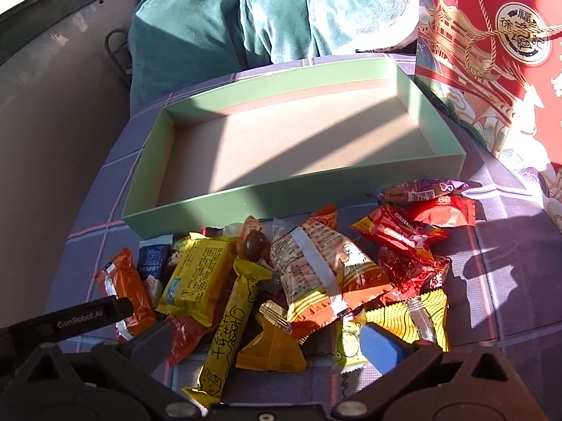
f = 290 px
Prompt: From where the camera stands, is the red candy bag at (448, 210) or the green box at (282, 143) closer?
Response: the red candy bag

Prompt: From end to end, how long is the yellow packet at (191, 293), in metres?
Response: about 0.075 m

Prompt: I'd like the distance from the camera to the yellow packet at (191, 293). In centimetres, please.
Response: about 23.9 cm

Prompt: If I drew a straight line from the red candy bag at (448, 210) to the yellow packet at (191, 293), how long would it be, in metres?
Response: about 0.237 m

